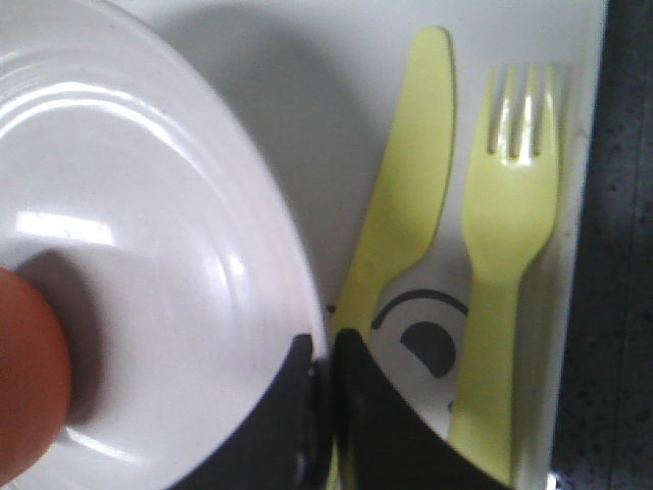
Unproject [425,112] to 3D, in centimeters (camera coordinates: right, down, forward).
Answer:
(3.1, -3.7, 15.5)

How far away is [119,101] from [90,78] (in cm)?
1.1

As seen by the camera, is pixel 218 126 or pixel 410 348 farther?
pixel 410 348

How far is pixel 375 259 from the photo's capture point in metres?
0.158

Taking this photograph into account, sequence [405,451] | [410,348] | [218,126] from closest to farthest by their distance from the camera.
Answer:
[405,451] → [218,126] → [410,348]

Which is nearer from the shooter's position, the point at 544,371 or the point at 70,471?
the point at 544,371

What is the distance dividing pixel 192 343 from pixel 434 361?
0.238ft

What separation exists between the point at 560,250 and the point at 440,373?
0.049 m

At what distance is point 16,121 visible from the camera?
166 mm

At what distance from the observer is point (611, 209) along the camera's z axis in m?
0.140

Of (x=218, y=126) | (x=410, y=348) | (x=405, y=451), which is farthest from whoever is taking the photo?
(x=410, y=348)

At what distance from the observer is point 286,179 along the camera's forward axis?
0.177 metres

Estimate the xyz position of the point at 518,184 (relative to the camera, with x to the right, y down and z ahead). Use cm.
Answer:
(5.4, -1.4, 14.0)

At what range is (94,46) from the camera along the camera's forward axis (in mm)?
139

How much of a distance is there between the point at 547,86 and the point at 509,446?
9.8cm

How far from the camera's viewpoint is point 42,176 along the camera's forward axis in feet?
0.542

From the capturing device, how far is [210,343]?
14.8 centimetres

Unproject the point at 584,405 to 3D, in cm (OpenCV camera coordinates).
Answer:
(7.1, 4.7, 13.9)

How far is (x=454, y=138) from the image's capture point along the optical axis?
15.2 centimetres

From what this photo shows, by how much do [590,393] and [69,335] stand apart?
0.161 m

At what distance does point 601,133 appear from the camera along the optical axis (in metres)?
0.142

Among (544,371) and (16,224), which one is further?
(16,224)
